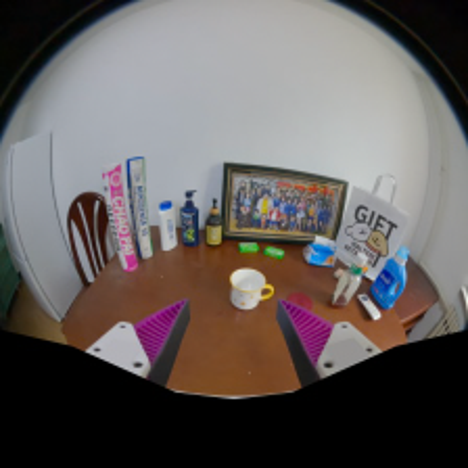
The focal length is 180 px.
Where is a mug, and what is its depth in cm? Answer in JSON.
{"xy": [245, 295], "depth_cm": 47.0}
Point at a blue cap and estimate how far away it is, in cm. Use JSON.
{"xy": [166, 205], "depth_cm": 65.9}
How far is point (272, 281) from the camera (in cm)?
62.8
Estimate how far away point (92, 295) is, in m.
0.447
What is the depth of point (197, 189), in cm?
81.9
